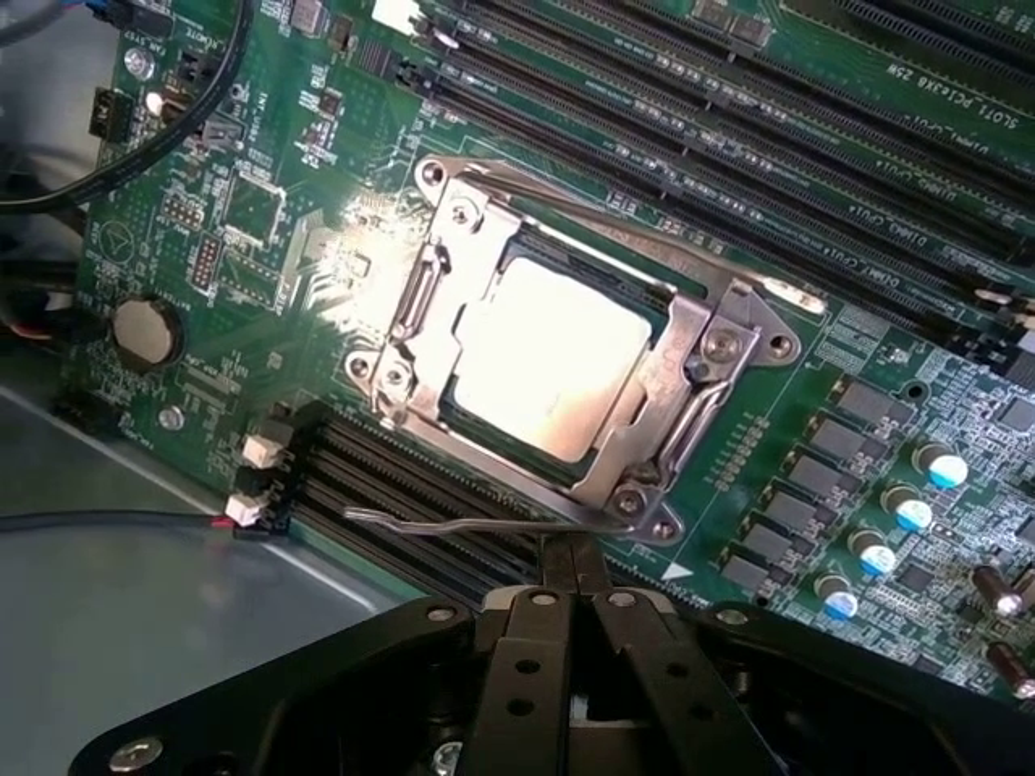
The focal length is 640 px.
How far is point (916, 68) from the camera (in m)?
0.130
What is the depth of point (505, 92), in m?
0.149
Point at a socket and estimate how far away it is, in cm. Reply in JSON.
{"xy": [722, 343], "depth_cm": 15.0}
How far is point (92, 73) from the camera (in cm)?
19.2
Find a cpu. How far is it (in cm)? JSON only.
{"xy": [552, 364], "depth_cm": 15.9}
